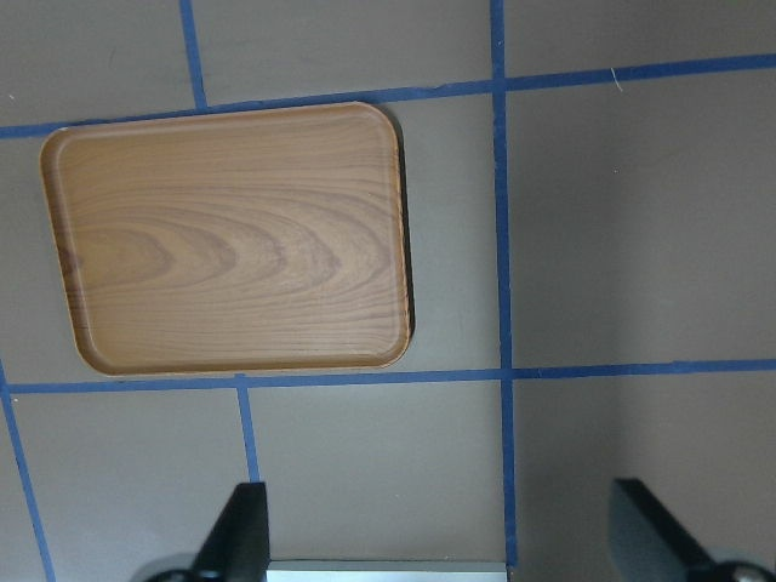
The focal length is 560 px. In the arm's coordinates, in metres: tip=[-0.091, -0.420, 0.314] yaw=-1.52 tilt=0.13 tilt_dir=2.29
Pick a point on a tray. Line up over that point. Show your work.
Tray: at (233, 241)
Spot straight below the gripper: (446, 287)
Gap right in the picture ≈ -0.182 m
Gap up in the picture ≈ 0.042 m
Picture right, in the arm's axes = (cos(yaw), sin(yaw)) = (cos(-1.52), sin(-1.52)) = (0.051, -0.999)
Picture up, in the arm's axes = (-sin(yaw), cos(yaw)) = (0.999, 0.051)
Move = gap right · picture right + gap up · picture up = -0.182 · (0.051, -0.999) + 0.042 · (0.999, 0.051) = (0.033, 0.184) m
Target = tip + move = (-0.091, -0.420) + (0.033, 0.184) = (-0.058, -0.236) m
Distance to move = √(0.033² + 0.184²) = 0.187 m
Lined up already (within 0.02 m)? 0.187 ≥ 0.02, so no
